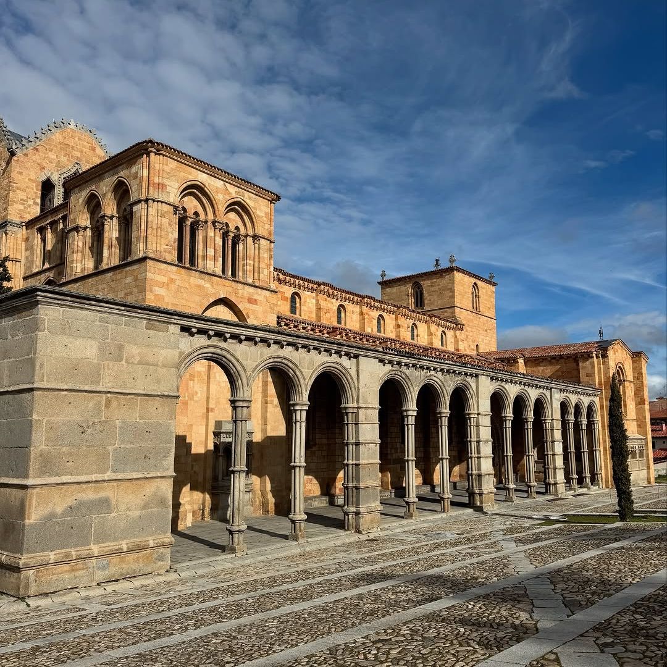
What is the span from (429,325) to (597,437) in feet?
42.5

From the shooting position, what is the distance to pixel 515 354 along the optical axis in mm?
42688

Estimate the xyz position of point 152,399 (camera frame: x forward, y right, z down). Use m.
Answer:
(14.06, -4.17, 1.51)

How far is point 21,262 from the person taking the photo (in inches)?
1126

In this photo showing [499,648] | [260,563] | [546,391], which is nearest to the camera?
[499,648]

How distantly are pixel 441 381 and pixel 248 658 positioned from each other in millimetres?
17554

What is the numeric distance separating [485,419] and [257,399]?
10.0 m

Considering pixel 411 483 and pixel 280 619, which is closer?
pixel 280 619

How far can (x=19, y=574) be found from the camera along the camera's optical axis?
37.9 feet

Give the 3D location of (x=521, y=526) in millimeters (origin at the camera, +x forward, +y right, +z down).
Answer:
(21188, 6524, 6695)

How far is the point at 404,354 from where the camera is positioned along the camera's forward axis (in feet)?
73.9

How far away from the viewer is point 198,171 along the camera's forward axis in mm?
22500

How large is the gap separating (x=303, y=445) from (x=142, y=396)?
5.73m

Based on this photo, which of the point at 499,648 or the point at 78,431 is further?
the point at 78,431

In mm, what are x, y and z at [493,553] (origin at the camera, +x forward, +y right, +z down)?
(15898, 4172, 5715)

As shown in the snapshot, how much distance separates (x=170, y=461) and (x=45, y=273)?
16.1m

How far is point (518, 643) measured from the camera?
26.8ft

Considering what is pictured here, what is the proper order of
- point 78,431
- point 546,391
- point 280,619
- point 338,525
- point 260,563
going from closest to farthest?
point 280,619 < point 78,431 < point 260,563 < point 338,525 < point 546,391

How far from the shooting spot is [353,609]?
1036cm

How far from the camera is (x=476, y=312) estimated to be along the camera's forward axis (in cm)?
5094

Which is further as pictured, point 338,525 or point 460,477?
point 460,477

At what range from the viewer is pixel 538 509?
26.0 metres

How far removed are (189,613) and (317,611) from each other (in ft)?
7.26
